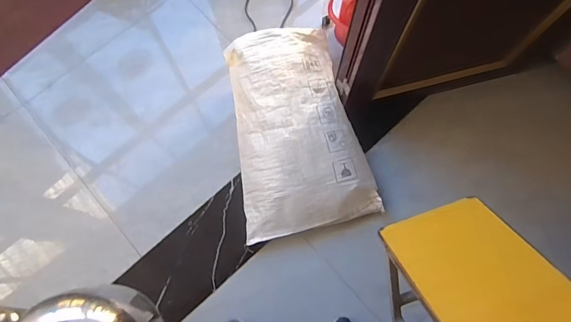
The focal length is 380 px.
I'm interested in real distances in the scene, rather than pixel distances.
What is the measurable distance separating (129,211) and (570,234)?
1.877m

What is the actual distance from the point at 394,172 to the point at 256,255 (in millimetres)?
671

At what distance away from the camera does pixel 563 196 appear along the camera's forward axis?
1.639 metres

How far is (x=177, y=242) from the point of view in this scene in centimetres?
137.0

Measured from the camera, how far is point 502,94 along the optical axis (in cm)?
154.7

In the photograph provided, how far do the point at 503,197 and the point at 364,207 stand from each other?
2.491ft

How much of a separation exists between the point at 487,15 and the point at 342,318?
4.164ft

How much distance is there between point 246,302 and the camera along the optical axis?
1334mm

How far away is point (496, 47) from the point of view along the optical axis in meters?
1.532

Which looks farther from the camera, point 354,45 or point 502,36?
point 502,36

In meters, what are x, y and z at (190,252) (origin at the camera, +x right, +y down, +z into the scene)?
(-0.347, 0.334, 1.381)

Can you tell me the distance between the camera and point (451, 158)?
1609 mm

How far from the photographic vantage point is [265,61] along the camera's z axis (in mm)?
1313

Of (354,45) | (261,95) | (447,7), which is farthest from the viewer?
(447,7)

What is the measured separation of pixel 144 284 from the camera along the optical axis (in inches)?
51.74

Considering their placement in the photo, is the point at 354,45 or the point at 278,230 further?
the point at 278,230

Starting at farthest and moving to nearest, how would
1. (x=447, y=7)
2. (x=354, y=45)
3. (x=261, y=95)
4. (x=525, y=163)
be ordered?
(x=525, y=163) > (x=447, y=7) > (x=261, y=95) > (x=354, y=45)

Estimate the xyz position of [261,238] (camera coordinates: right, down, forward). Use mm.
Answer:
(-85, 274, 1337)

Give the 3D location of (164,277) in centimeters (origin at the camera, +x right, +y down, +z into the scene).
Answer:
(-43.1, 41.4, 134.3)

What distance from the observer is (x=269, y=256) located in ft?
4.487

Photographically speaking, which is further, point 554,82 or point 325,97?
point 554,82

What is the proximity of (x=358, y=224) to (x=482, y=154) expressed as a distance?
0.690 meters

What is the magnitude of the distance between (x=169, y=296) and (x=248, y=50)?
917 mm
